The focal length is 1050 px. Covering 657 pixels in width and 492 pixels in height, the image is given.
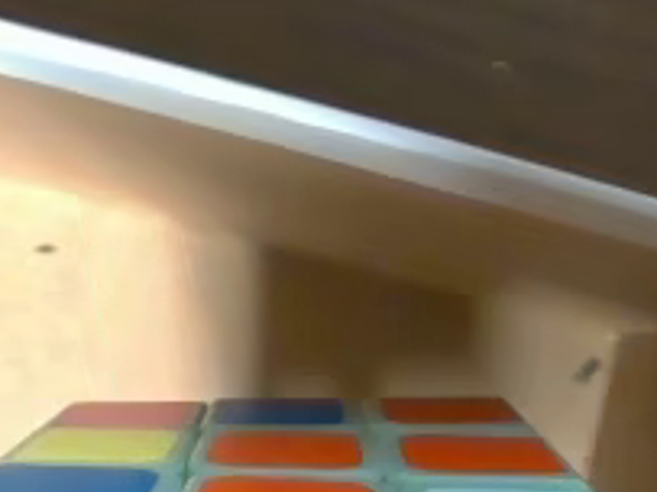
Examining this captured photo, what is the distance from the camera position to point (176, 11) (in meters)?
0.21

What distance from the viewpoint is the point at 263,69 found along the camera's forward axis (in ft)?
0.69

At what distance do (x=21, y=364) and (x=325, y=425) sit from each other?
0.10 metres

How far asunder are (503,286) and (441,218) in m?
0.06

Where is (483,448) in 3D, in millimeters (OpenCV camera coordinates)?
(16, 21, 108)

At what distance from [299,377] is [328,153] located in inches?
3.67

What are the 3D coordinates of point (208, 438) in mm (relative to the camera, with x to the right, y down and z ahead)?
(-12, 20, 107)

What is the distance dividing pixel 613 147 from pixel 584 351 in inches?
1.63

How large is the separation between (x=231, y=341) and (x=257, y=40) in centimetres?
5.9

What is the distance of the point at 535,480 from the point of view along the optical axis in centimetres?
9.5

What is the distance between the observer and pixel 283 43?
0.21 m

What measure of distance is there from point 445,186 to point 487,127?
0.325 ft

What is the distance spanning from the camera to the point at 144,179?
0.611 feet

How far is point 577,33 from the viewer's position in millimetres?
218

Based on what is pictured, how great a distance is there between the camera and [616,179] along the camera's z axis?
8.50 inches

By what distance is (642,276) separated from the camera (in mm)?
147

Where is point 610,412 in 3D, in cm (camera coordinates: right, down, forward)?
(5.5, 3.3, 20.5)

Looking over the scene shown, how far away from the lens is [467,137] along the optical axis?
213mm
